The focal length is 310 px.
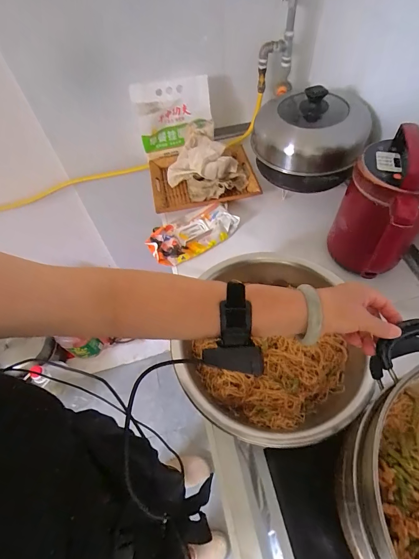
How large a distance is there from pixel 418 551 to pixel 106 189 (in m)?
1.885

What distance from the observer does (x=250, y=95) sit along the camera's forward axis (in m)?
1.059

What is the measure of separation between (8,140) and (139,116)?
0.527 meters

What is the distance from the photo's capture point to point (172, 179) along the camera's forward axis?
1.009 meters

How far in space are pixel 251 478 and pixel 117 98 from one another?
3.519 ft

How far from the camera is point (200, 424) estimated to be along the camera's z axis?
132.2cm

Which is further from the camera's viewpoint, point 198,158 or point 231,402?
point 198,158

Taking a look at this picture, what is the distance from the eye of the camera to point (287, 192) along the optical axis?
2.994 ft

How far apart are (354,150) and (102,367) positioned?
52.73 inches

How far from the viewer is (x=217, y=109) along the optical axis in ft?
3.713

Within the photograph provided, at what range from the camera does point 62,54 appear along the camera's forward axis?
89.4 centimetres

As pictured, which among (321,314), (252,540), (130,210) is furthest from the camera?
(130,210)

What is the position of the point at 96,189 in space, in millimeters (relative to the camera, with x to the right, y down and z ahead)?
(-669, -531, 1811)

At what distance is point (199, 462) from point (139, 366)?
0.503 m

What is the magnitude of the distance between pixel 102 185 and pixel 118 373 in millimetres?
1067

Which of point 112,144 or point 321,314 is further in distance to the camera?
point 112,144

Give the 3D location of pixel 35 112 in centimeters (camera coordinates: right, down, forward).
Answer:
(-53.7, -51.5, 94.5)

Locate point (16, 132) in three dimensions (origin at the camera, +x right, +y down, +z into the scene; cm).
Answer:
(-66.9, -51.1, 106.6)

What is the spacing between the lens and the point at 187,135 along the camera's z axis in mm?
1024

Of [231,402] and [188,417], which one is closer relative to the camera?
[231,402]

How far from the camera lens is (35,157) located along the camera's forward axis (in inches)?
44.23

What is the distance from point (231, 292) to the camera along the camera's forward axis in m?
0.355

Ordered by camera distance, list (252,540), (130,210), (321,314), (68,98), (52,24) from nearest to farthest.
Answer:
(321,314) < (252,540) < (52,24) < (68,98) < (130,210)
